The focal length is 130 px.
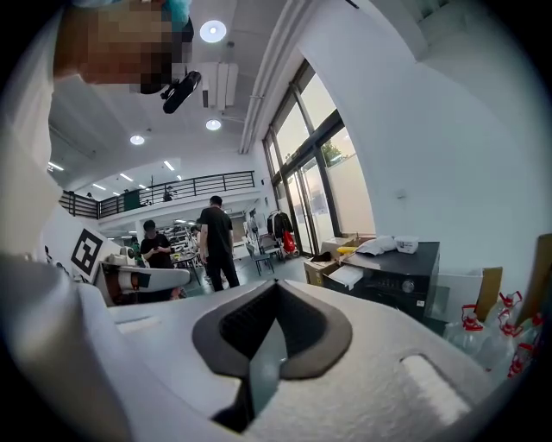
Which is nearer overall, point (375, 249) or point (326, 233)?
point (375, 249)

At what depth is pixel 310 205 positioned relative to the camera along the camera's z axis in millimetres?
2950

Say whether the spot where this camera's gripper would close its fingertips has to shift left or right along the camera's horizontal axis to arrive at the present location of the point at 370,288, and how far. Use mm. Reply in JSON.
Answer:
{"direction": "right", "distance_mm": 584}

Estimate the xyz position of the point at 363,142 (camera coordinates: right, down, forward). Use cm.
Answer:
(101.6, -88.2, 123.4)

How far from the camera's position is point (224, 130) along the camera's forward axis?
15.016 ft

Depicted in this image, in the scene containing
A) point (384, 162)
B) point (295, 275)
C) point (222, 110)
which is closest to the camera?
point (384, 162)

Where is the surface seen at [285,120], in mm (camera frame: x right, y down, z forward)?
(262, -2643, 3074)

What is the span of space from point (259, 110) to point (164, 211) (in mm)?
4940

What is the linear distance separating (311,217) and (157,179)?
21.327 feet

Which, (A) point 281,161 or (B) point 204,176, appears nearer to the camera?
(A) point 281,161

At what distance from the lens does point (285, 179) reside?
3.72 m

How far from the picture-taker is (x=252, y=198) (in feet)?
17.63

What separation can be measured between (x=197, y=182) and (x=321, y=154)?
475.0 cm

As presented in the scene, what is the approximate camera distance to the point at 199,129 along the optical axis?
14.049 feet

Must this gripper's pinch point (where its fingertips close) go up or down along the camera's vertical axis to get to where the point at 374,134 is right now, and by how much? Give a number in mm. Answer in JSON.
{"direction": "up", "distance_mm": 963}

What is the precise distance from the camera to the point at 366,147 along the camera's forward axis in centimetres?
121.7

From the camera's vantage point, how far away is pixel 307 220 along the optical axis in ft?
10.16

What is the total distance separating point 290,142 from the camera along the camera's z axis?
3146 millimetres

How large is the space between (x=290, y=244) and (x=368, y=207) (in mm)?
2208

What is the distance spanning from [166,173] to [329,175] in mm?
6331

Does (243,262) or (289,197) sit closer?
(289,197)

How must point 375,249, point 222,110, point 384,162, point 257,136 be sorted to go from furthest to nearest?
point 257,136 > point 222,110 > point 384,162 > point 375,249

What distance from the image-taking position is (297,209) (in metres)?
3.54

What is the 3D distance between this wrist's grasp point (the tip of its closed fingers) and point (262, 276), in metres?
3.05

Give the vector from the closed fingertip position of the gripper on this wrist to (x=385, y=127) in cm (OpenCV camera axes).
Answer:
(113.1, -98.8, 84.8)

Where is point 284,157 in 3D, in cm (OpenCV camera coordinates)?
(23.1, -175.4, 361.1)

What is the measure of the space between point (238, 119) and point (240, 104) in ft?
1.80
